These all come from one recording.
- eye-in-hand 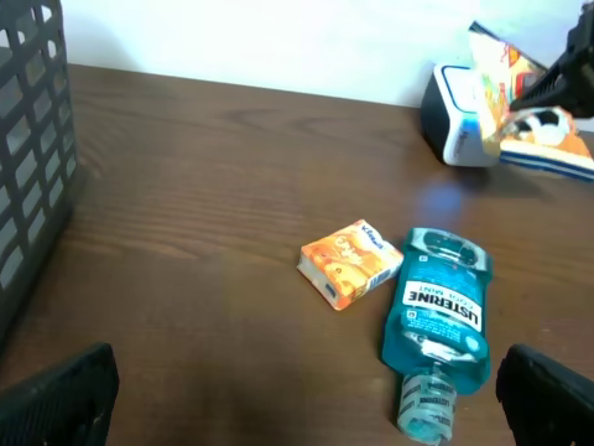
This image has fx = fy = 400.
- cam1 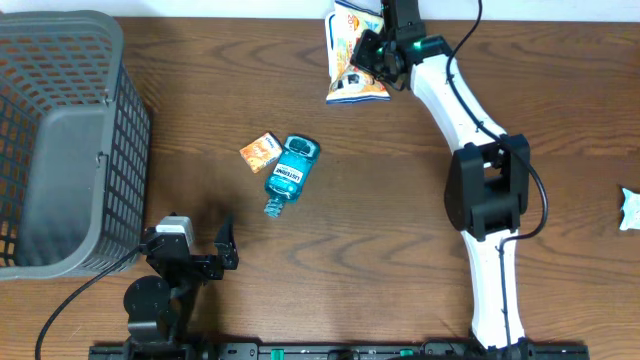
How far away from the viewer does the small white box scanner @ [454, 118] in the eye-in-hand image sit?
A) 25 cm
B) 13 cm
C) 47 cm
C
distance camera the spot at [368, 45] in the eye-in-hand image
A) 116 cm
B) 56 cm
B
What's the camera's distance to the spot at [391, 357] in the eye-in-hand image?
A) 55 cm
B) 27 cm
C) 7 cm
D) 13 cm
B
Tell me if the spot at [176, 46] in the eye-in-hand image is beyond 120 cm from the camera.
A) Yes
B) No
B
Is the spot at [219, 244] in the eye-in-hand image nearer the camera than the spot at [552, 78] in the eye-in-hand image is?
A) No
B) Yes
B
